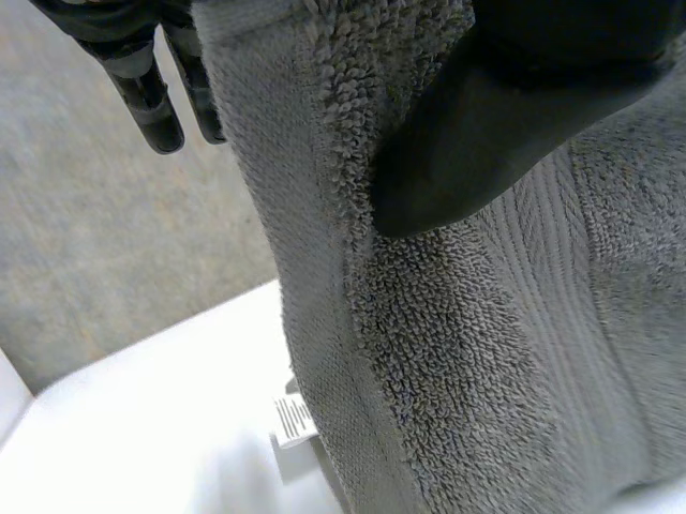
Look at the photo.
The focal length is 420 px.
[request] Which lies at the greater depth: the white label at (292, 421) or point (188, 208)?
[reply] Point (188, 208), it's more distant.
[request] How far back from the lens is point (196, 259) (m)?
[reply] Around 0.62 metres.
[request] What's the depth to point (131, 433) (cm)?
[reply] It's 36 centimetres away.
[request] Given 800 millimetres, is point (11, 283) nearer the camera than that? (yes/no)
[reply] Yes
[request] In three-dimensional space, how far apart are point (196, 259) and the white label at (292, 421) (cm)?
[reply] Looks like 40 centimetres.
